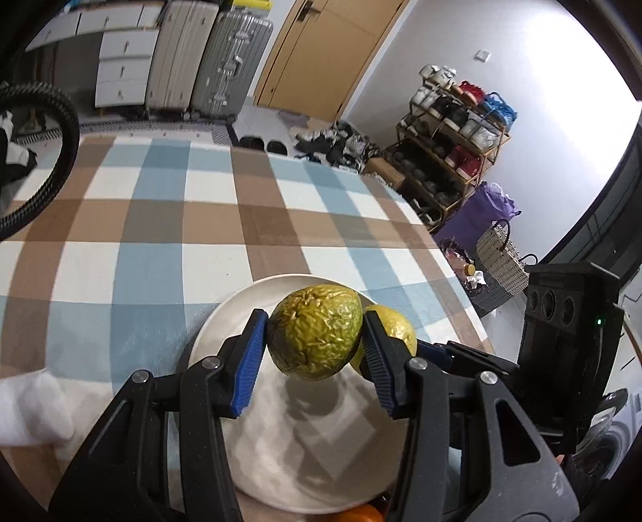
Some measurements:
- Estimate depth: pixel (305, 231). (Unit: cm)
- 30.5 centimeters
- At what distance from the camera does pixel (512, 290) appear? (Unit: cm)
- 86.4 centimeters
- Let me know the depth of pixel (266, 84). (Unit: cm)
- 173.9 centimeters
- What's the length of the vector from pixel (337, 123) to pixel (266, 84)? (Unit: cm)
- 74.0 centimeters
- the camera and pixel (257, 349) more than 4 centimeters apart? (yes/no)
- yes
